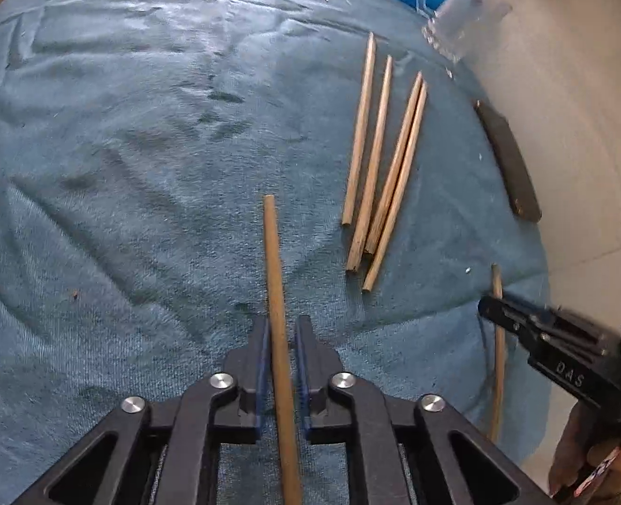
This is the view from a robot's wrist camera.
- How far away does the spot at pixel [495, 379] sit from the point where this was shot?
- 18.7cm
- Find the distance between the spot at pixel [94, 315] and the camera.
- 9.6cm
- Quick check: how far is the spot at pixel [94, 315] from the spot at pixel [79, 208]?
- 5.2cm
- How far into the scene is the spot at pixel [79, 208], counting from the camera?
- 10.2cm
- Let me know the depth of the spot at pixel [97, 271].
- 10.0cm
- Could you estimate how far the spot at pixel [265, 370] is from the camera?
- 8.7cm
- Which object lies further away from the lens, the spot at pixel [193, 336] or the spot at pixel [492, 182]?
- the spot at pixel [492, 182]
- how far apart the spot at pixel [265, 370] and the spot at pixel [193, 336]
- 4.4cm
